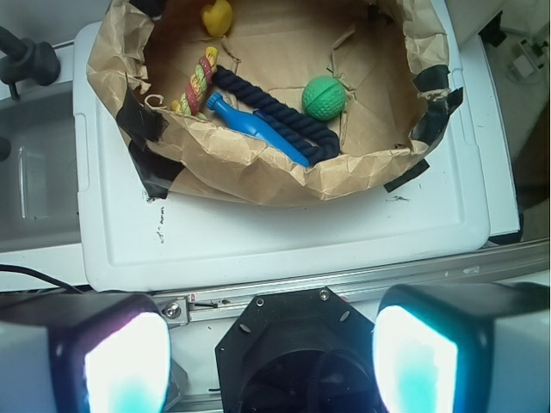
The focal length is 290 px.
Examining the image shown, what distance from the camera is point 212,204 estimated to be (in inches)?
13.64

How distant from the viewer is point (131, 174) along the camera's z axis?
13.81 inches

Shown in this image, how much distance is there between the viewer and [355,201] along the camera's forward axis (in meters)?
0.343

